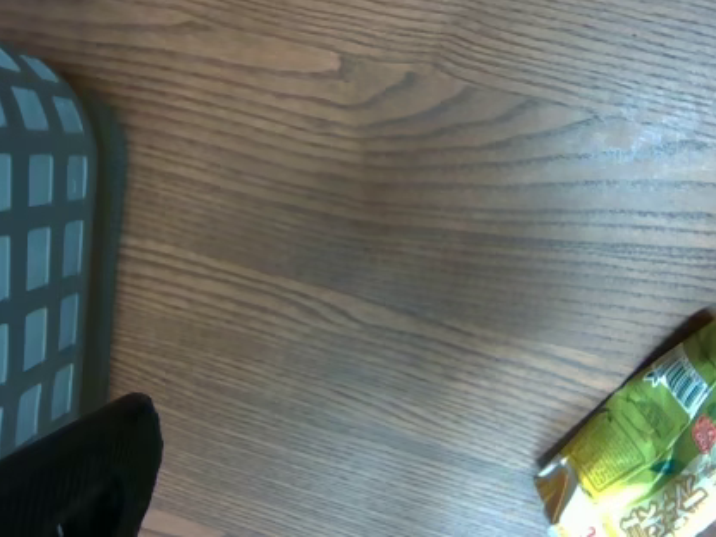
For the tool tip to get to the green packet seen at <641, 479>, move it 0.092 m to the right, 0.144 m down and 0.109 m forward.
